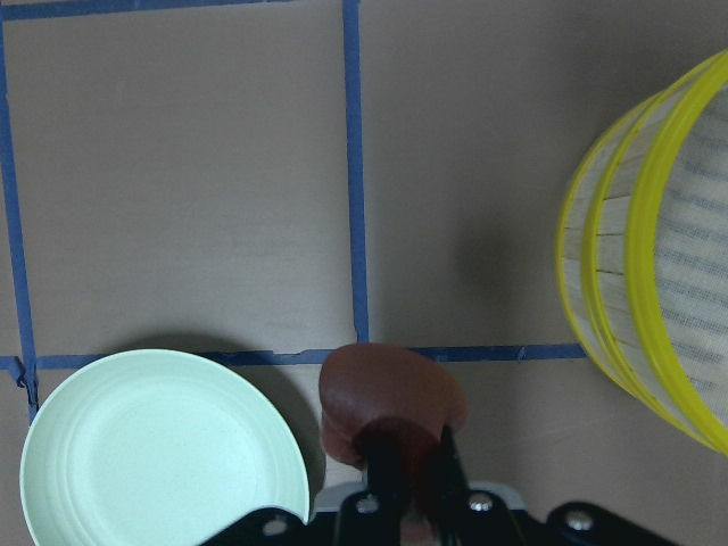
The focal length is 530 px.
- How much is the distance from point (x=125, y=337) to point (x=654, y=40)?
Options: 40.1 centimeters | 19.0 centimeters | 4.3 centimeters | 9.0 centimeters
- 40.1 centimeters
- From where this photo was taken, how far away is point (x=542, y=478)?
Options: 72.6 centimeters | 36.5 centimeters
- 36.5 centimeters
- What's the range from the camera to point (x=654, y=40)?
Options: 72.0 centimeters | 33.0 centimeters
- 33.0 centimeters
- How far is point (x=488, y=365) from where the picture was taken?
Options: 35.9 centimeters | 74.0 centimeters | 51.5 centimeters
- 35.9 centimeters
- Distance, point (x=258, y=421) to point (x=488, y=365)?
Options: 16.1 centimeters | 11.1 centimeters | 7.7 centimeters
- 16.1 centimeters
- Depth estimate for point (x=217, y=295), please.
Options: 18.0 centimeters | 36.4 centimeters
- 36.4 centimeters
